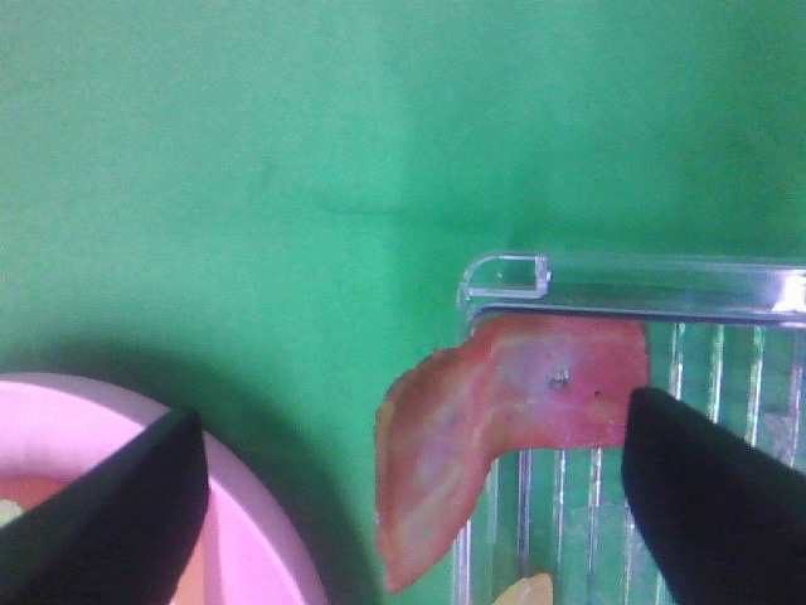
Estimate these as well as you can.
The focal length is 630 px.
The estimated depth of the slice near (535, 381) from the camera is 199 mm.
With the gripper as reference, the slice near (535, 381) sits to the right.
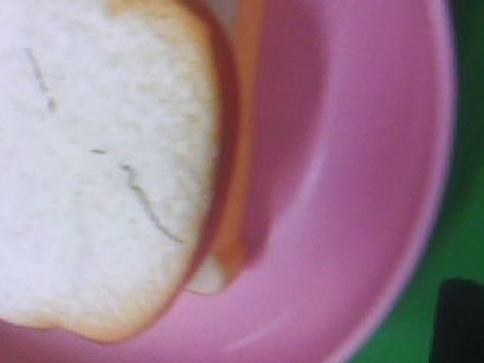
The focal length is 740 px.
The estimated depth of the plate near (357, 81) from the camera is 209 mm.
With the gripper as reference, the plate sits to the right.
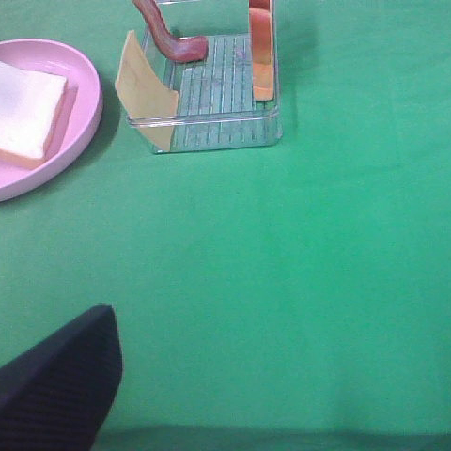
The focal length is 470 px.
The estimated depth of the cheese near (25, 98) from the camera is 454 mm.
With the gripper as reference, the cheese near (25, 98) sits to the left.
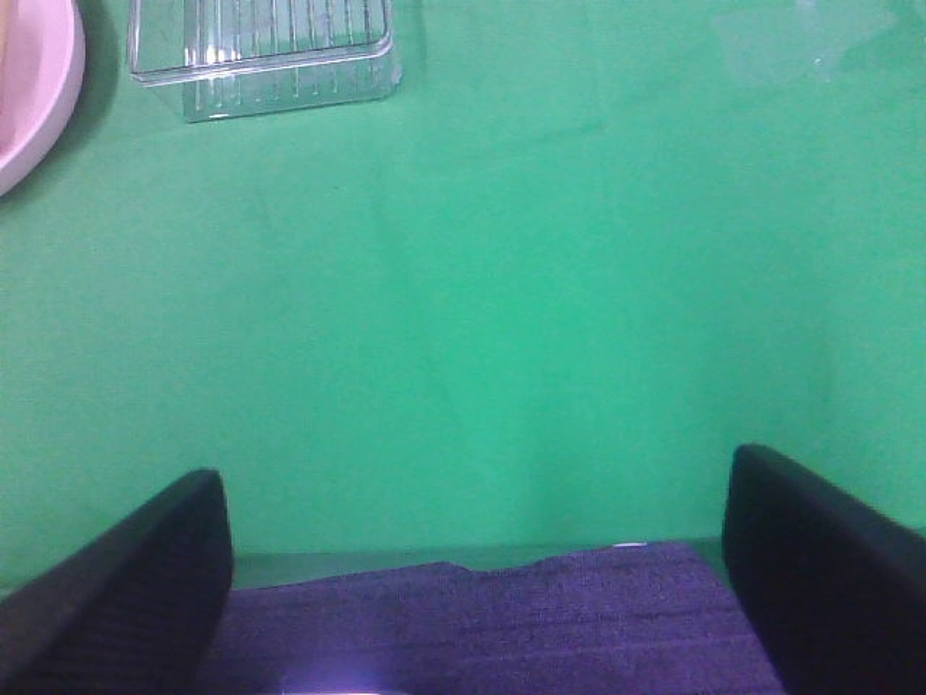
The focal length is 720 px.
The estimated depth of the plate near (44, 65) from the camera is 411 mm.
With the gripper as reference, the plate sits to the left.
